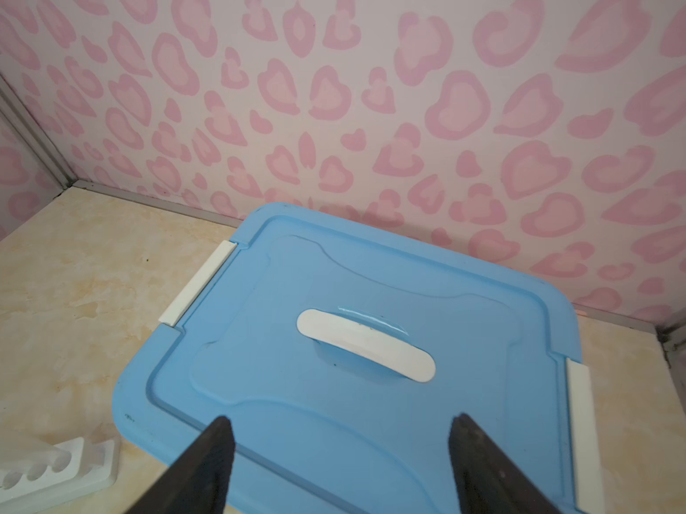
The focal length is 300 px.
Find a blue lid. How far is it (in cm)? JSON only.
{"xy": [307, 373], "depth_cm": 22.5}
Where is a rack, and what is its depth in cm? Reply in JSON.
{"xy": [15, 476], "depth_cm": 29.8}
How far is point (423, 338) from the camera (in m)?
0.243
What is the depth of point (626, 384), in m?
0.398
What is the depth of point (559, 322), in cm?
24.9
